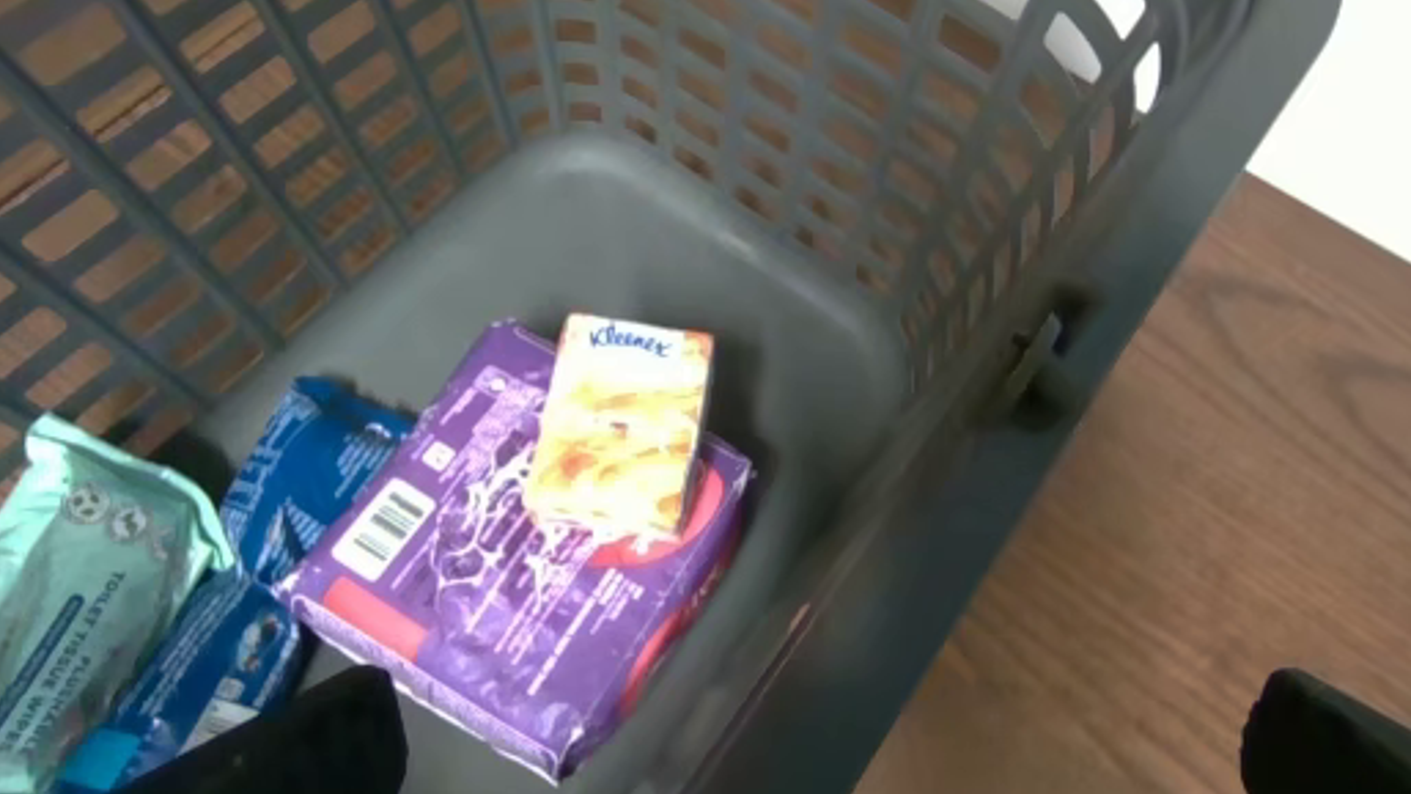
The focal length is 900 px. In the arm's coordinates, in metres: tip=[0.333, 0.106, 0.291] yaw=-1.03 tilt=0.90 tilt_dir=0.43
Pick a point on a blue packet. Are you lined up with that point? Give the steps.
Blue packet: at (284, 471)
Spot straight below the gripper: (780, 742)
Offset right in the picture ≈ -0.172 m
Offset up in the picture ≈ 0.108 m
Picture right, in the arm's axes = (cos(yaw), sin(yaw)) = (cos(-1.03), sin(-1.03)) = (0.515, -0.857)
Picture up, in the arm's axes = (-sin(yaw), cos(yaw)) = (0.857, 0.515)
Move = offset right × picture right + offset up × picture up = -0.172 × (0.515, -0.857) + 0.108 × (0.857, 0.515) = (0.004, 0.203) m
Goal = tip + move = (0.333, 0.106) + (0.004, 0.203) = (0.337, 0.309) m
Length of the move = √(0.004² + 0.203²) = 0.203 m
Lined up (within 0.02 m)? 0.203 ≥ 0.02, so no
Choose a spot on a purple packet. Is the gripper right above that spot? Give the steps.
Purple packet: at (528, 570)
Spot straight below the gripper: (780, 742)
Offset right in the picture ≈ -0.071 m
Offset up in the picture ≈ 0.067 m
Picture right, in the arm's axes = (cos(yaw), sin(yaw)) = (cos(-1.03), sin(-1.03)) = (0.515, -0.857)
Picture up, in the arm's axes = (-sin(yaw), cos(yaw)) = (0.857, 0.515)
Move = offset right × picture right + offset up × picture up = -0.071 × (0.515, -0.857) + 0.067 × (0.857, 0.515) = (0.021, 0.095) m
Goal = tip + move = (0.333, 0.106) + (0.021, 0.095) = (0.354, 0.201) m
Length of the move = √(0.021² + 0.095²) = 0.097 m
Lined up (within 0.02 m)? 0.097 ≥ 0.02, so no
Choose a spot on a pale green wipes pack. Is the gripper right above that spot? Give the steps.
Pale green wipes pack: at (50, 608)
Spot straight below the gripper: (780, 742)
Offset right in the picture ≈ -0.225 m
Offset up in the picture ≈ 0.051 m
Picture right, in the arm's axes = (cos(yaw), sin(yaw)) = (cos(-1.03), sin(-1.03)) = (0.515, -0.857)
Picture up, in the arm's axes = (-sin(yaw), cos(yaw)) = (0.857, 0.515)
Move = offset right × picture right + offset up × picture up = -0.225 × (0.515, -0.857) + 0.051 × (0.857, 0.515) = (-0.072, 0.219) m
Goal = tip + move = (0.333, 0.106) + (-0.072, 0.219) = (0.261, 0.325) m
Length of the move = √((-0.072)² + 0.219²) = 0.231 m
Lined up (within 0.02 m)? 0.231 ≥ 0.02, so no
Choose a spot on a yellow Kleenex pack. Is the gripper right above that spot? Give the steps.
Yellow Kleenex pack: at (630, 424)
Spot straight below the gripper: (780, 742)
Offset right in the picture ≈ -0.039 m
Offset up in the picture ≈ 0.113 m
Picture right, in the arm's axes = (cos(yaw), sin(yaw)) = (cos(-1.03), sin(-1.03)) = (0.515, -0.857)
Picture up, in the arm's axes = (-sin(yaw), cos(yaw)) = (0.857, 0.515)
Move = offset right × picture right + offset up × picture up = -0.039 × (0.515, -0.857) + 0.113 × (0.857, 0.515) = (0.077, 0.092) m
Goal = tip + move = (0.333, 0.106) + (0.077, 0.092) = (0.410, 0.198) m
Length of the move = √(0.077² + 0.092²) = 0.120 m
Lined up (within 0.02 m)? 0.120 ≥ 0.02, so no
